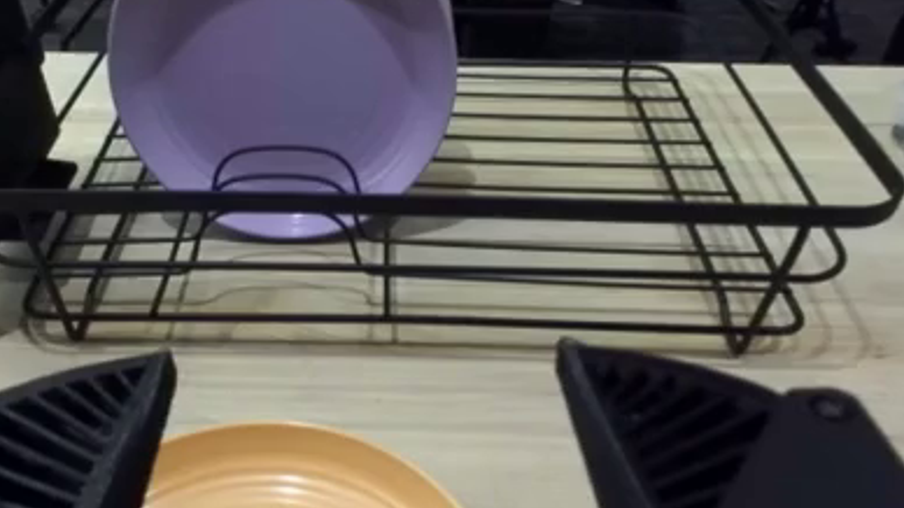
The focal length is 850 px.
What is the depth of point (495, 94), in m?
0.59
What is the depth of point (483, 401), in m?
0.38
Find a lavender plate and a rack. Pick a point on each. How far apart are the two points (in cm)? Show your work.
Lavender plate: pixel (280, 40), depth ≈ 43.8 cm
Rack: pixel (683, 208), depth ≈ 33.0 cm
Difference in the image plane ≈ 19.1 cm
Depth difference = 43.8 - 33.0 = 10.8 cm
Distance = √(difference in the image plane² + depth difference²) = √(19.1² + 10.8²) = 21.9 cm
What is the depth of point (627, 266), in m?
0.45
